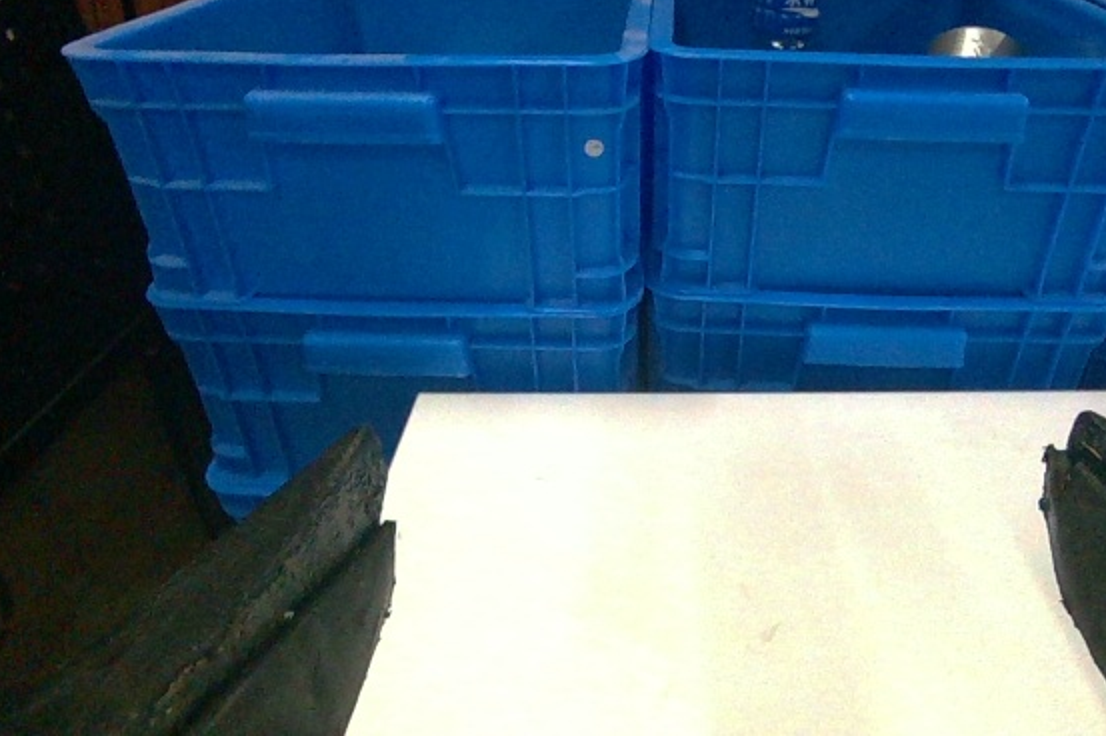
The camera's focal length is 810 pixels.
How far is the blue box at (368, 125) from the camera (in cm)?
45.2
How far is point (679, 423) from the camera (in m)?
0.49
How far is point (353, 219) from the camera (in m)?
0.46
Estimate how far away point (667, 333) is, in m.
0.54
